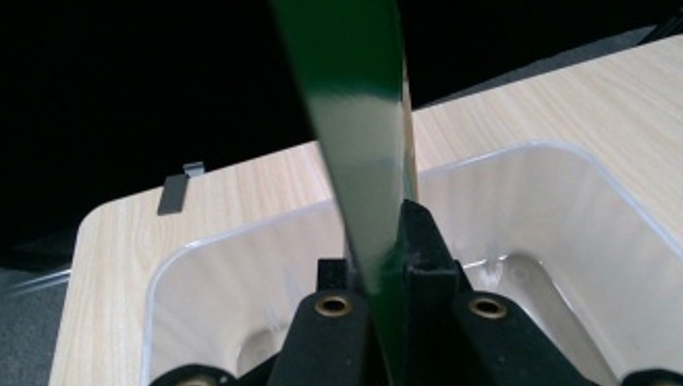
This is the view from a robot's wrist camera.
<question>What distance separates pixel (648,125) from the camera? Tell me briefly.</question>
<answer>About 36.2 cm from the camera.</answer>
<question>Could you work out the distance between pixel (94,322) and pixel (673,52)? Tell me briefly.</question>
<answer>Estimated: 54.1 cm.</answer>
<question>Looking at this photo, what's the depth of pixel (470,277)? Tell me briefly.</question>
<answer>29.5 cm, roughly.</answer>
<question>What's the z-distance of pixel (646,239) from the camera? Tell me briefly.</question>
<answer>Roughly 20.7 cm.</answer>
